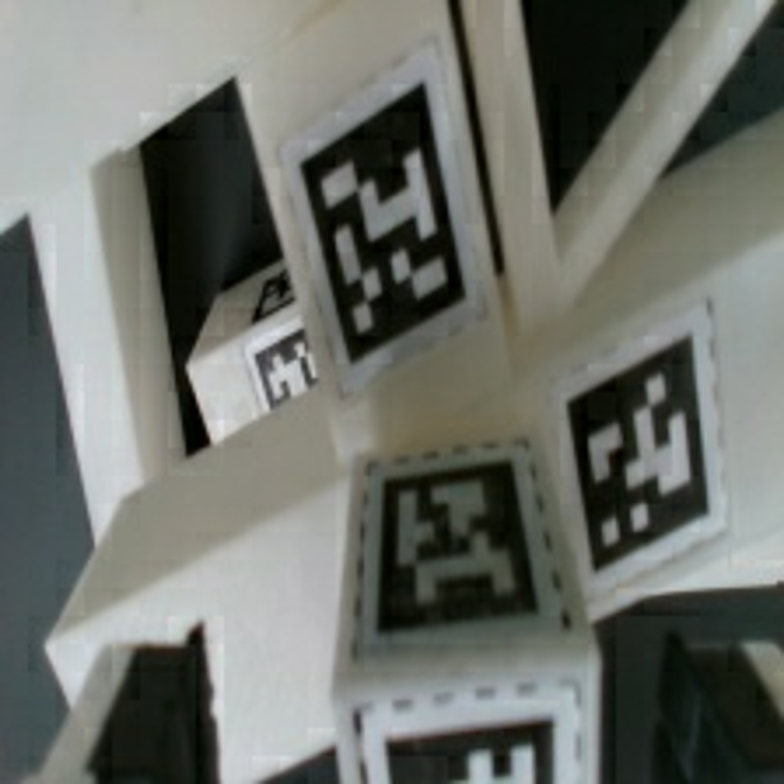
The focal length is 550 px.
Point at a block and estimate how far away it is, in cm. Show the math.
Position in the image: (470, 652)
Edge pixels: (344, 612), (579, 612)
Apparent size = 579 - 344 = 235 px
Physical size ≈ 2.8 cm
Depth = focal length × physical size / apparent size = 550 × 2.8 / 235 = 6.6 cm
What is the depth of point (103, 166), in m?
0.163
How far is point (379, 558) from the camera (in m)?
0.075
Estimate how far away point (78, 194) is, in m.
0.156
